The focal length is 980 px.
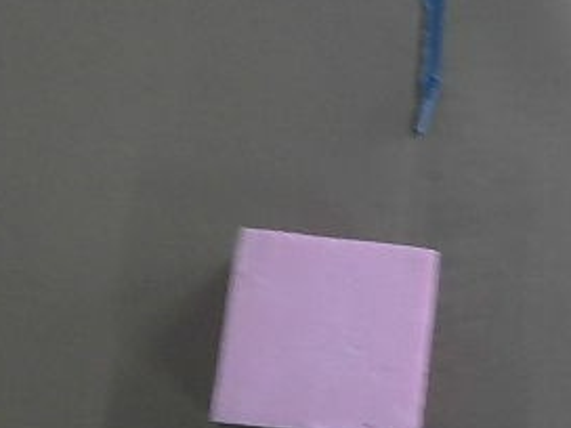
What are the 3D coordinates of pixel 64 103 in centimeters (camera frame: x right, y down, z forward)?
(-8.0, -4.0, 35.9)

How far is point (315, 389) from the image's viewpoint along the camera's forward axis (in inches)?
11.37

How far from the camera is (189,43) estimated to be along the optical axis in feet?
1.207

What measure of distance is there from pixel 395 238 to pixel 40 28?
0.151 meters

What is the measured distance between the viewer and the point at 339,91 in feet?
1.212

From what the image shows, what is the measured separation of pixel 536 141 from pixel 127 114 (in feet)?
0.509

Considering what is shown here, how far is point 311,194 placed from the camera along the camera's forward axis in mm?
360

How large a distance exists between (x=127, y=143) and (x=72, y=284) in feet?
0.178

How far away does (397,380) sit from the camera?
0.956ft

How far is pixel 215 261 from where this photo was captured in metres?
0.352

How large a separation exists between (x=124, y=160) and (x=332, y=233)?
0.080m

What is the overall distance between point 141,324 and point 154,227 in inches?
1.37

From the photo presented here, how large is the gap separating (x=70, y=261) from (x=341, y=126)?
0.110 meters

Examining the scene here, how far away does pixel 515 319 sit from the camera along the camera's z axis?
35.8cm

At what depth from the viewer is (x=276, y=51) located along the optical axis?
37.0cm

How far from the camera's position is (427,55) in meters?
0.375

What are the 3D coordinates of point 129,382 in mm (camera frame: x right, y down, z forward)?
(-54, 59, 341)

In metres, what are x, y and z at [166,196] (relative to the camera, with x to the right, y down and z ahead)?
(-0.043, -0.006, 0.355)
